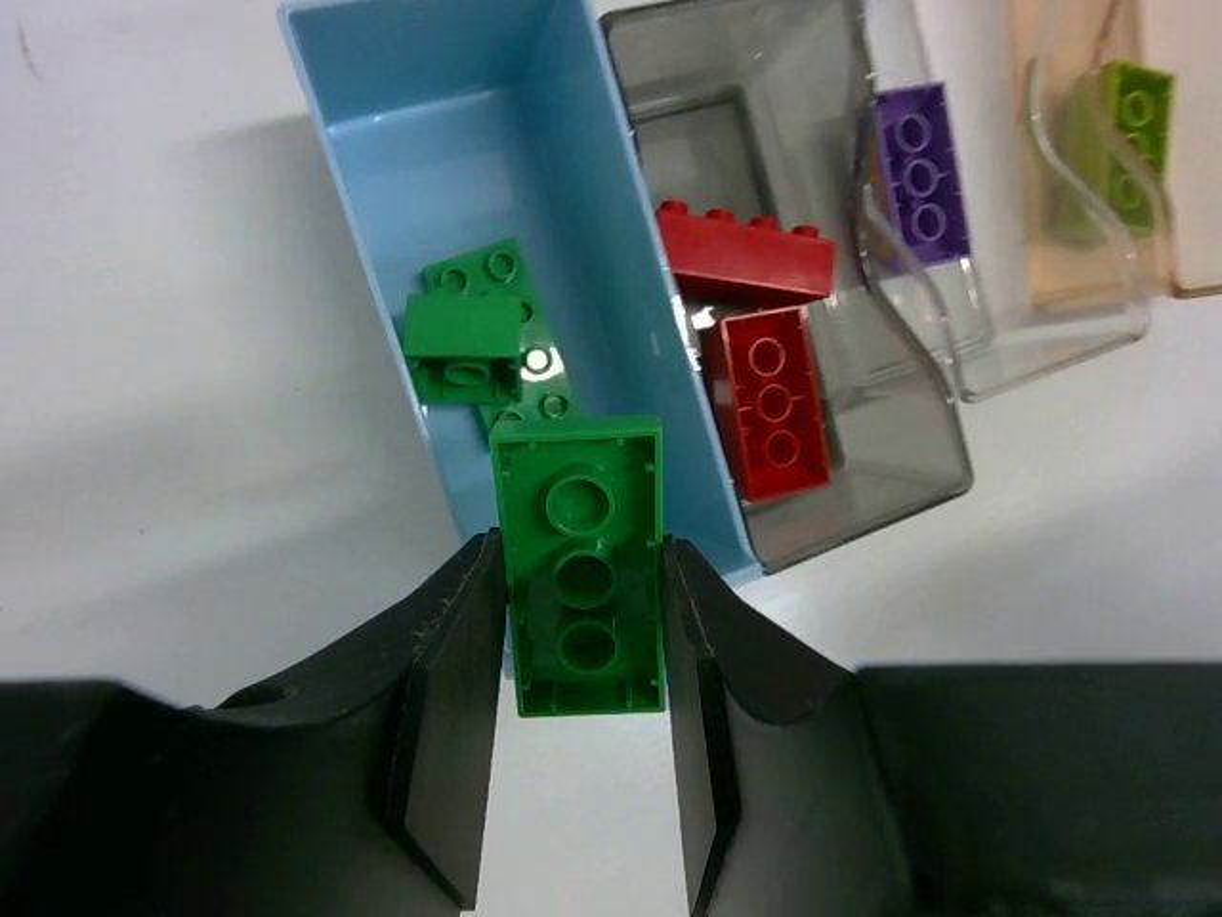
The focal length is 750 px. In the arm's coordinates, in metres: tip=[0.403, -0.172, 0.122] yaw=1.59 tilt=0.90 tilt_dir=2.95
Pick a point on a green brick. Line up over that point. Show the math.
Green brick: pixel (581, 568)
Where the gripper would land: (584, 552)
Offset right in the picture ≈ 0.000 m
Offset up in the picture ≈ -0.004 m
Picture right, in the arm's axes = (cos(yaw), sin(yaw)) = (cos(1.59), sin(1.59)) = (-0.019, 1.000)
Picture up, in the arm's axes = (-sin(yaw), cos(yaw)) = (-1.000, -0.019)
Move = offset right × picture right + offset up × picture up = 0.000 × (-0.019, 1.000) + (-0.004) × (-1.000, -0.019) = (0.004, 0.000) m
Goal = tip + move = (0.403, -0.172) + (0.004, 0.000) = (0.407, -0.172) m
Length of the move = √(0.004² + 0.000²) = 0.004 m
Lined up already (within 0.02 m)? 0.004 < 0.02, so yes
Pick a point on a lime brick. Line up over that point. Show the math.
Lime brick: pixel (1135, 117)
Where the gripper would land: (584, 552)
Offset right in the picture ≈ 0.245 m
Offset up in the picture ≈ 0.153 m
Picture right, in the arm's axes = (cos(yaw), sin(yaw)) = (cos(1.59), sin(1.59)) = (-0.019, 1.000)
Picture up, in the arm's axes = (-sin(yaw), cos(yaw)) = (-1.000, -0.019)
Move = offset right × picture right + offset up × picture up = 0.245 × (-0.019, 1.000) + 0.153 × (-1.000, -0.019) = (-0.158, 0.242) m
Goal = tip + move = (0.403, -0.172) + (-0.158, 0.242) = (0.245, 0.070) m
Length of the move = √((-0.158)² + 0.242²) = 0.289 m
Lined up already (within 0.02 m)? 0.289 ≥ 0.02, so no
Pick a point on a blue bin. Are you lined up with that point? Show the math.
Blue bin: pixel (384, 113)
Where the gripper would land: (584, 552)
Offset right in the picture ≈ -0.042 m
Offset up in the picture ≈ 0.129 m
Picture right, in the arm's axes = (cos(yaw), sin(yaw)) = (cos(1.59), sin(1.59)) = (-0.019, 1.000)
Picture up, in the arm's axes = (-sin(yaw), cos(yaw)) = (-1.000, -0.019)
Move = offset right × picture right + offset up × picture up = -0.042 × (-0.019, 1.000) + 0.129 × (-1.000, -0.019) = (-0.128, -0.044) m
Goal = tip + move = (0.403, -0.172) + (-0.128, -0.044) = (0.275, -0.216) m
Length of the move = √((-0.128)² + (-0.044)²) = 0.135 m
Lined up (within 0.02 m)? 0.135 ≥ 0.02, so no
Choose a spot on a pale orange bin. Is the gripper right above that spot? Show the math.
Pale orange bin: pixel (1068, 264)
Where the gripper would land: (584, 552)
Offset right in the picture ≈ 0.237 m
Offset up in the picture ≈ 0.100 m
Picture right, in the arm's axes = (cos(yaw), sin(yaw)) = (cos(1.59), sin(1.59)) = (-0.019, 1.000)
Picture up, in the arm's axes = (-sin(yaw), cos(yaw)) = (-1.000, -0.019)
Move = offset right × picture right + offset up × picture up = 0.237 × (-0.019, 1.000) + 0.100 × (-1.000, -0.019) = (-0.105, 0.235) m
Goal = tip + move = (0.403, -0.172) + (-0.105, 0.235) = (0.298, 0.063) m
Length of the move = √((-0.105)² + 0.235²) = 0.257 m
Lined up (within 0.02 m)? 0.257 ≥ 0.02, so no
